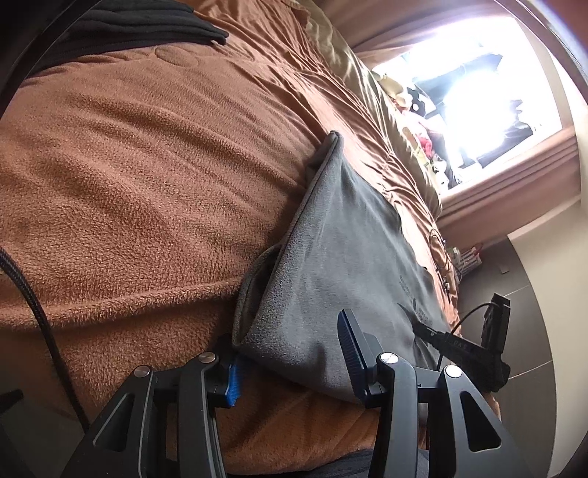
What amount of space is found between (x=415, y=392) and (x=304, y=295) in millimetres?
89

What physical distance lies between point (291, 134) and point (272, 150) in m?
0.065

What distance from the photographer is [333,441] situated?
0.120 metres

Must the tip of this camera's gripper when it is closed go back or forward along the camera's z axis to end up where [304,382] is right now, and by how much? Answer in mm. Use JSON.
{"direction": "back", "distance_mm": 20}

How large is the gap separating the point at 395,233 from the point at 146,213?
0.355 meters

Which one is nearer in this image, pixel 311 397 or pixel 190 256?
pixel 190 256

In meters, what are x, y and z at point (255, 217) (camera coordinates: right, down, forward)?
(-0.026, -0.025, 0.149)

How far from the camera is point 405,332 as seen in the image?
234 millimetres

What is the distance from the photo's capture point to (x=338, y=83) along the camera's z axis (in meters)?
0.678

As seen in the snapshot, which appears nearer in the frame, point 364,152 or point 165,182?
point 165,182

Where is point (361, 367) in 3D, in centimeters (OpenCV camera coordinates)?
(2.5, 4.3, 7.6)

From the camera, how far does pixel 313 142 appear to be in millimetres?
279

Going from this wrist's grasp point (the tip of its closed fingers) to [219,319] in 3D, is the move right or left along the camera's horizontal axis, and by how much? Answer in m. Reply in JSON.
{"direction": "left", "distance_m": 0.036}

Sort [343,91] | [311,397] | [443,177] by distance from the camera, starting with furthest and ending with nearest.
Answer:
[443,177]
[343,91]
[311,397]

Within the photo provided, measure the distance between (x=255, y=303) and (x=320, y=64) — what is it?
89.9cm

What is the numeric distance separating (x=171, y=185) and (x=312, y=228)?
0.308 feet

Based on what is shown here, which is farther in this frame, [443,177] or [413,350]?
[443,177]

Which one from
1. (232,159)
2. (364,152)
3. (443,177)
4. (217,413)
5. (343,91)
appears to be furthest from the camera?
(443,177)

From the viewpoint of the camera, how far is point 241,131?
179 millimetres

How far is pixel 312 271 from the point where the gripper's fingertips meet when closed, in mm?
34

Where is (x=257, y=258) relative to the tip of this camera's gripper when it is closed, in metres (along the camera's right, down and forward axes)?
(-0.023, -0.032, 0.006)

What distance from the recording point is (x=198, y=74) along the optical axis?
15.9cm

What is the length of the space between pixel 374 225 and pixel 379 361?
22.8 cm

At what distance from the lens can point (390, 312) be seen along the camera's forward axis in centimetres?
22.5

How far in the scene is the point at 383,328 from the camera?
19.8 cm

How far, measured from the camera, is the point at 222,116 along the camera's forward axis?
0.544 feet

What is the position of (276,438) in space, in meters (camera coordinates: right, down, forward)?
(-0.010, 0.102, 0.095)
